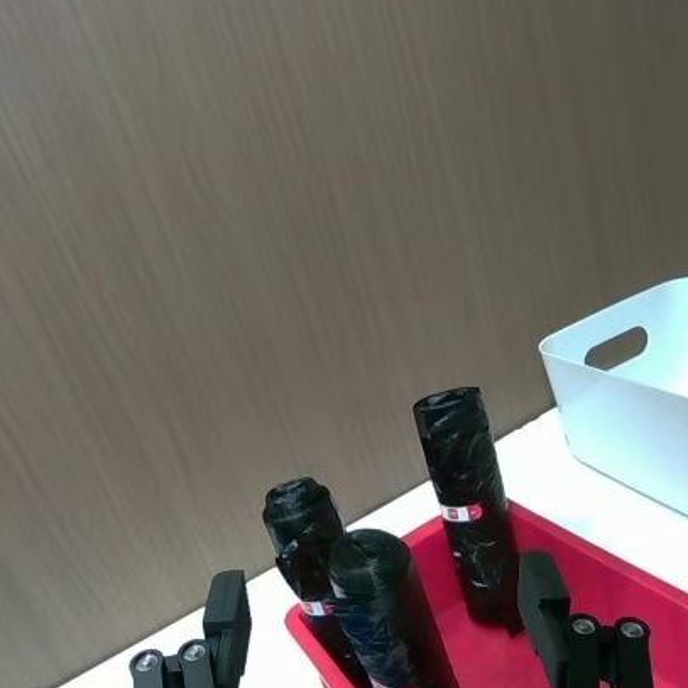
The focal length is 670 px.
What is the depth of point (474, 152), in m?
0.629
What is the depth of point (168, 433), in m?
0.549
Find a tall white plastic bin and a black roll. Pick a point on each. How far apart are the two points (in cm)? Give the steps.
Tall white plastic bin: pixel (670, 423), depth ≈ 46.8 cm
Black roll: pixel (381, 602), depth ≈ 29.8 cm
Gap in the image plane ≈ 22.1 cm
Depth gap = 46.8 - 29.8 = 17.0 cm
Total distance = √(gap in the image plane² + depth gap²) = √(22.1² + 17.0²) = 27.9 cm
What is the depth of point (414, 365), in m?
0.644
